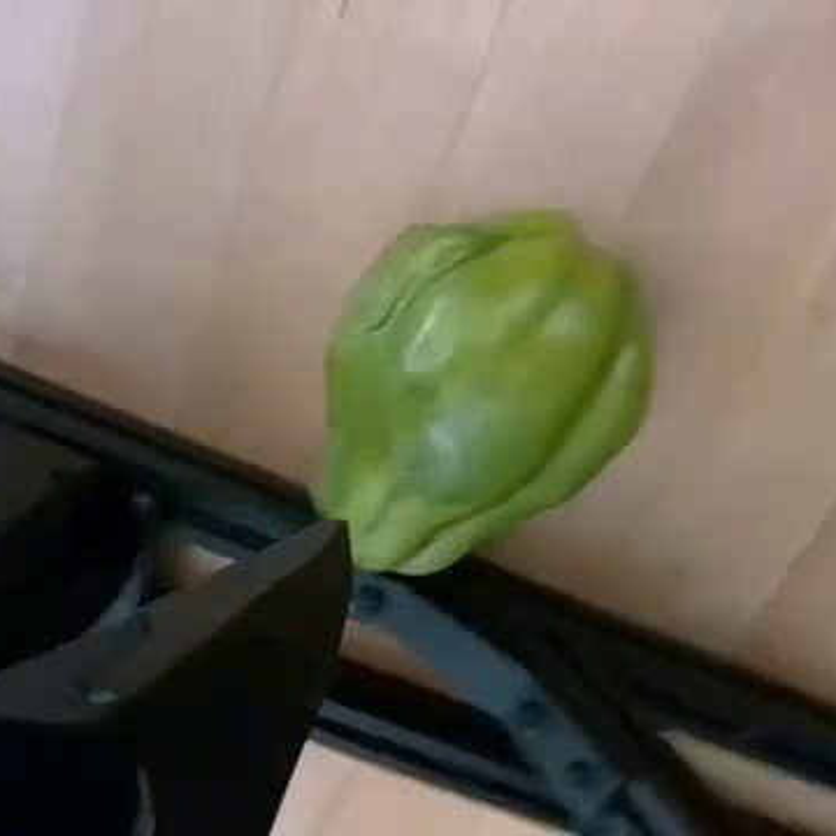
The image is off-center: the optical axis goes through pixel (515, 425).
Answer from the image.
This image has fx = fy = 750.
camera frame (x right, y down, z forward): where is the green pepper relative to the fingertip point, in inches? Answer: -0.6, -1.1, 1.9
